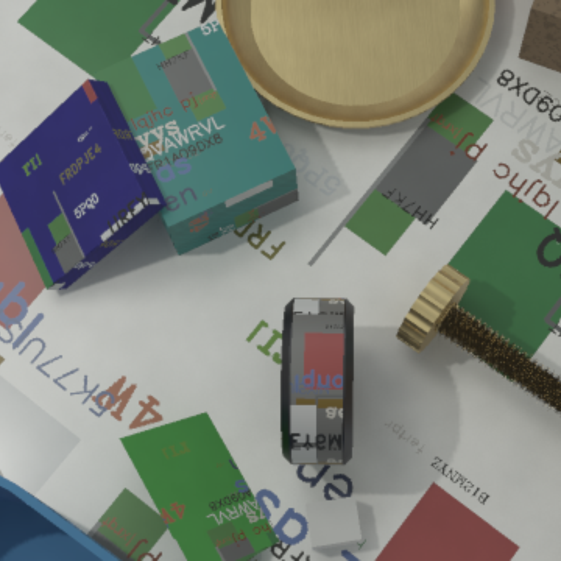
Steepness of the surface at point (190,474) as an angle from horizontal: 44 deg
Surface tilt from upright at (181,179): 90 deg
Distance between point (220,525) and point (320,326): 119 millimetres
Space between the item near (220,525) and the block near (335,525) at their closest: 16 millimetres
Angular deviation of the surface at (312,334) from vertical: 71 deg
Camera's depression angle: 72 deg
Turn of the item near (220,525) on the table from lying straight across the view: 61 deg
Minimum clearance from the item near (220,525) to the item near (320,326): 31 millimetres
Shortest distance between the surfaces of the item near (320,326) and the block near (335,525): 19 millimetres
